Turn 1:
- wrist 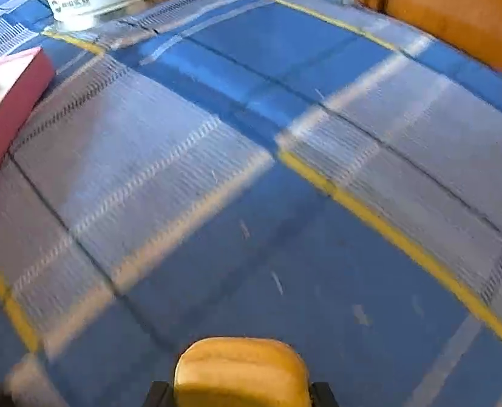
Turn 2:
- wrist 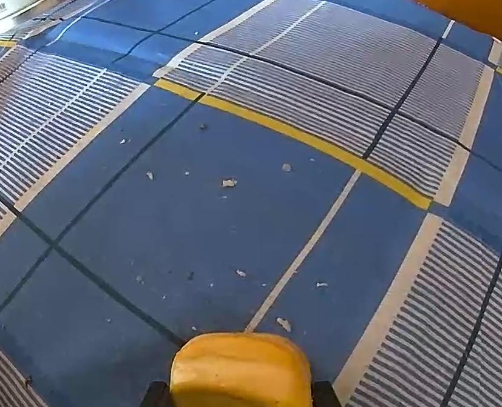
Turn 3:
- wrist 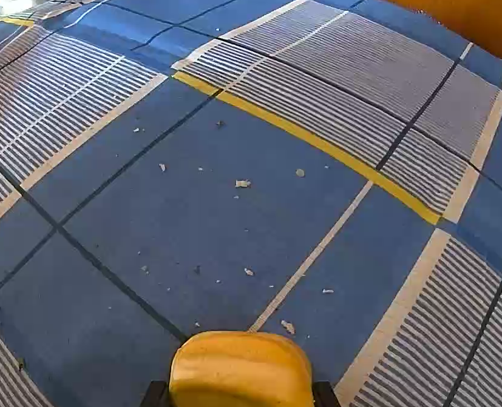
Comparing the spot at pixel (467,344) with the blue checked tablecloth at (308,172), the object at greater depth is the blue checked tablecloth at (308,172).
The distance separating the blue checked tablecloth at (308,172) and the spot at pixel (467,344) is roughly 100 mm.
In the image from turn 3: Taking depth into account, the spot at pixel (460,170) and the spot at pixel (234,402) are 157 mm apart.
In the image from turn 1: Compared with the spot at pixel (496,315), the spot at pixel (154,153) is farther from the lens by 62 mm.
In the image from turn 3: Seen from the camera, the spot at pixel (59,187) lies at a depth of 163 mm.
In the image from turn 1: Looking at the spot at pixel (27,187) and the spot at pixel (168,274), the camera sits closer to the spot at pixel (168,274).
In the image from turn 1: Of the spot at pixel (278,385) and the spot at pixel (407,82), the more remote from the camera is the spot at pixel (407,82).
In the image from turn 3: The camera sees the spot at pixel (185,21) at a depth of 251 mm.
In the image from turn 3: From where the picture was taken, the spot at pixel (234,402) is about 91 mm away.
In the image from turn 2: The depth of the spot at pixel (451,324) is 123 mm.
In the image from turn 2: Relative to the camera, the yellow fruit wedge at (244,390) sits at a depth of 90 mm.
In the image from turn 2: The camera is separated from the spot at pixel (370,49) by 224 mm.
